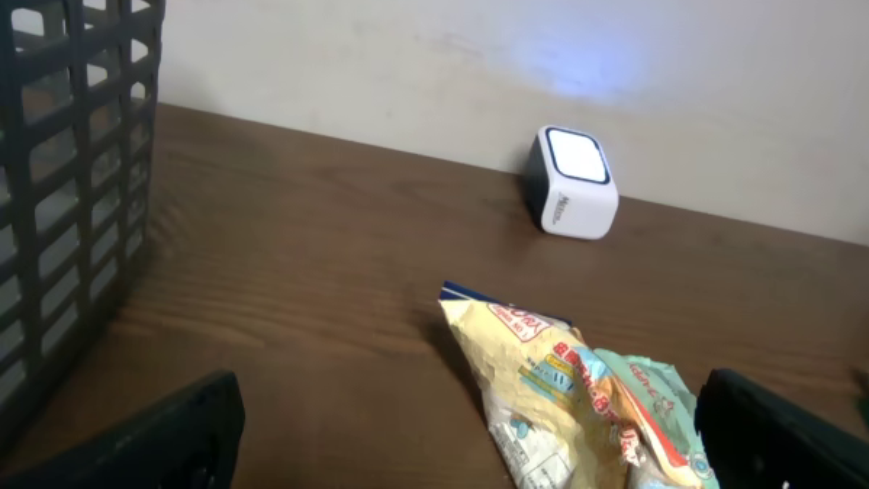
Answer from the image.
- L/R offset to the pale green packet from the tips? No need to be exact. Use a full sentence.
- Compared with the fingertips, the pale green packet sits off to the side by 11 centimetres to the right.
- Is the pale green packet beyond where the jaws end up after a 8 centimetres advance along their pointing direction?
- Yes.
